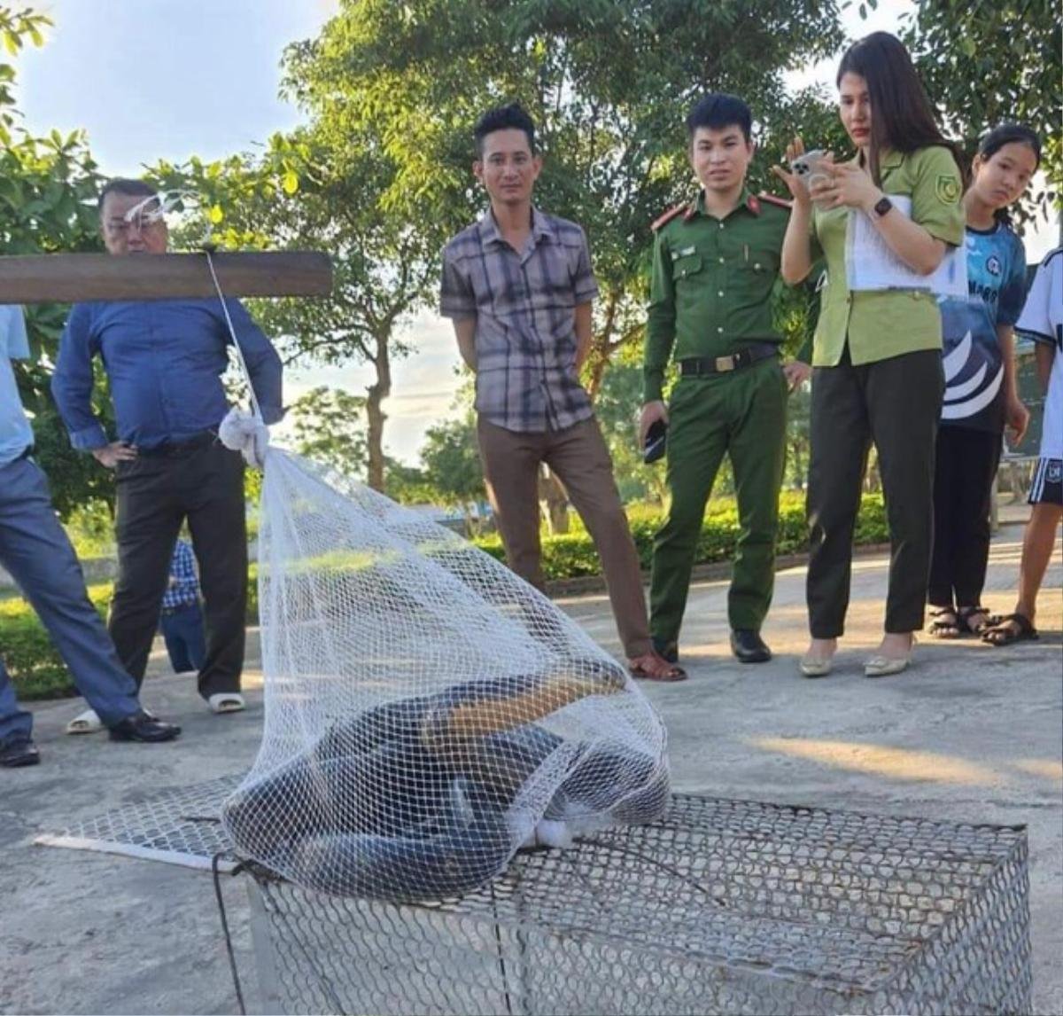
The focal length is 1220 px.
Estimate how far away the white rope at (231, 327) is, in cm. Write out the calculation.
Opposite edges: (204, 250), (254, 419)
Real span ≈ 25.2 cm
Span in pixels = √((254 - 204)² + (419 - 250)²) = 176 px
Distance = focal length · real span / span in pixels = 1220 · 25.2 / 176 = 174.7 cm
